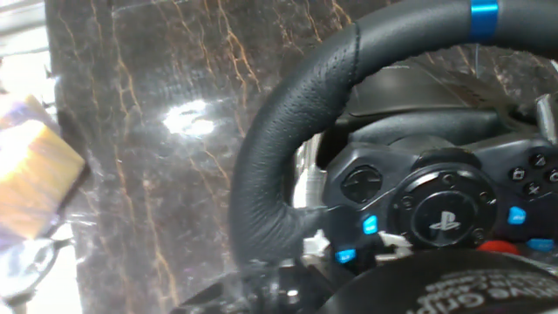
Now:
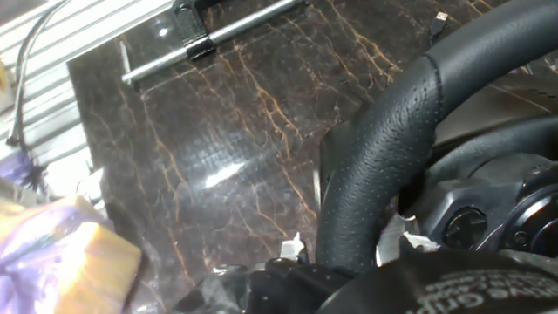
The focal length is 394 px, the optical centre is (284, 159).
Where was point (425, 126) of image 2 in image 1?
[338, 83]
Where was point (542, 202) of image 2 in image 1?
[431, 176]
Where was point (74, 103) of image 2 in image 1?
[41, 3]
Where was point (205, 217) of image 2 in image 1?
[152, 143]
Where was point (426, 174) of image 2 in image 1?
[349, 138]
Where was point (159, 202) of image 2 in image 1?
[110, 119]
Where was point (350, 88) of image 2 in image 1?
hidden
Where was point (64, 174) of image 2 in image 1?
[20, 73]
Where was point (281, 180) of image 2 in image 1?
[231, 124]
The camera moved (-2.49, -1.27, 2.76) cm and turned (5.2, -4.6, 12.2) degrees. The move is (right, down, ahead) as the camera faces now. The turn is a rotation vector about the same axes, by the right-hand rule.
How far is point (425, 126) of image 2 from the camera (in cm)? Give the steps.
In image 1: (338, 83)
Lens distortion: small
Without the rotation = (338, 83) rotated by (-5.2, 4.6, -12.2) degrees = (356, 106)
Disparity in x = 356 - 425 = -69 px
Pixels from centre = 356 - 284 = 72 px
Depth = (focal length * move right - pixels from centre * move ahead) / disparity = (394 * (-2.49) - 72 * 2.76) / (-69) = (-981.06 - 198.72) / (-69) = -1179.78 / (-69) = 17.1 cm
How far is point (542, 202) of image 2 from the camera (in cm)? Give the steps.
In image 1: (431, 176)
Lens distortion: small
Without the rotation = (431, 176) rotated by (-5.2, 4.6, -12.2) degrees = (473, 177)
Disparity in x = 473 - 542 = -69 px
Pixels from centre = 473 - 284 = 189 px
Depth = (focal length * move right - pixels from centre * move ahead) / disparity = (394 * (-2.49) - 189 * 2.76) / (-69) = (-981.06 - 521.64) / (-69) = -1502.7 / (-69) = 21.8 cm
